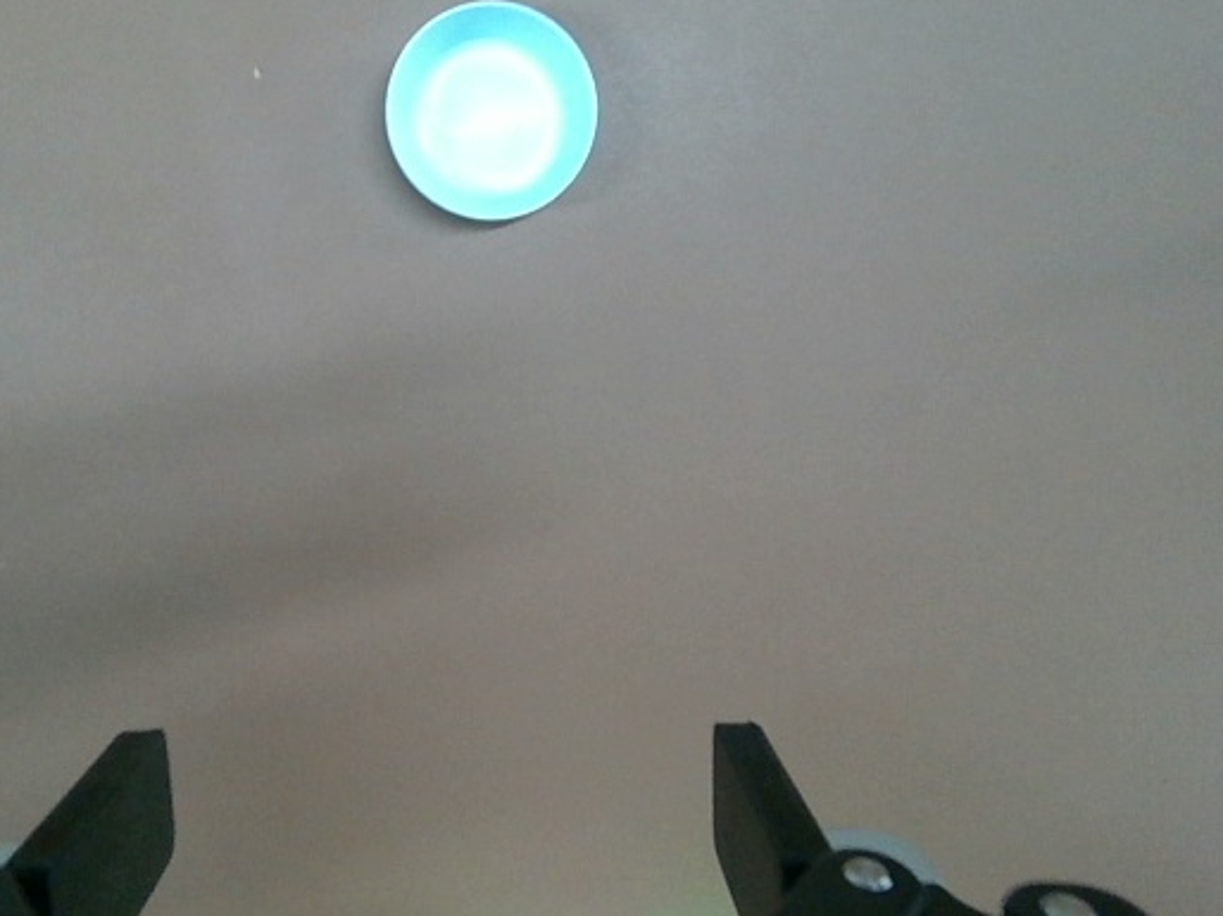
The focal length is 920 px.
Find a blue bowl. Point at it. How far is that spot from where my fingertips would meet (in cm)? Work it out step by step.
Where the fingertips would meet: pixel (442, 741), depth ≈ 16.4 cm
Blue bowl: pixel (488, 93), depth ≈ 55.7 cm
Forward = object depth − fingertip depth = 55.7 − 16.4 = 39.3 cm
Right of the fingertips ≈ 0.2 cm
Down from the fingertips ≈ -24.9 cm
Straight-line distance = √(forward² + right² + down²) = √(39.3² + 0.2² + (-24.9)²) = 46.5 cm
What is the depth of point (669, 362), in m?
0.595
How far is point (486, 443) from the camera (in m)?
0.599
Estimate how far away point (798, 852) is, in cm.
11.3
